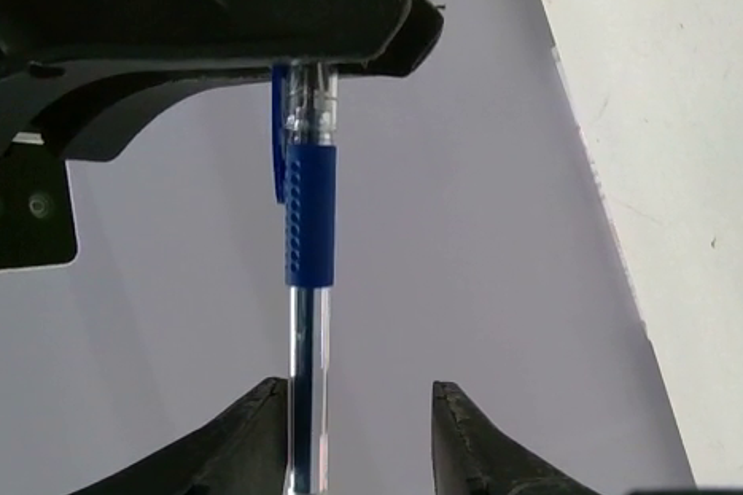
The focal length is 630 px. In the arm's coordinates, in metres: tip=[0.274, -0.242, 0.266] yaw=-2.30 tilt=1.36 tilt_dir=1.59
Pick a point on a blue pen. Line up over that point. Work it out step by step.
Blue pen: at (303, 86)
Where the gripper would land: right of the picture
Offset right in the picture ≈ -0.063 m
Offset up in the picture ≈ 0.028 m
Picture right, in the arm's axes = (cos(yaw), sin(yaw)) = (cos(-2.30), sin(-2.30)) = (-0.666, -0.746)
Picture up, in the arm's axes = (-sin(yaw), cos(yaw)) = (0.746, -0.666)
Move = offset right × picture right + offset up × picture up = -0.063 × (-0.666, -0.746) + 0.028 × (0.746, -0.666) = (0.063, 0.028) m
Goal = tip + move = (0.274, -0.242) + (0.063, 0.028) = (0.337, -0.214) m
Distance to move = √(0.063² + 0.028²) = 0.069 m
Lined up already (within 0.02 m)? 0.069 ≥ 0.02, so no
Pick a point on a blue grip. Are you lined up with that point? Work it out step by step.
Blue grip: at (309, 172)
Where the gripper would land: right of the picture
Offset right in the picture ≈ -0.047 m
Offset up in the picture ≈ 0.026 m
Picture right, in the arm's axes = (cos(yaw), sin(yaw)) = (cos(-2.30), sin(-2.30)) = (-0.666, -0.746)
Picture up, in the arm's axes = (-sin(yaw), cos(yaw)) = (0.746, -0.666)
Move = offset right × picture right + offset up × picture up = -0.047 × (-0.666, -0.746) + 0.026 × (0.746, -0.666) = (0.051, 0.018) m
Goal = tip + move = (0.274, -0.242) + (0.051, 0.018) = (0.325, -0.224) m
Distance to move = √(0.051² + 0.018²) = 0.054 m
Lined up (within 0.02 m)? 0.054 ≥ 0.02, so no
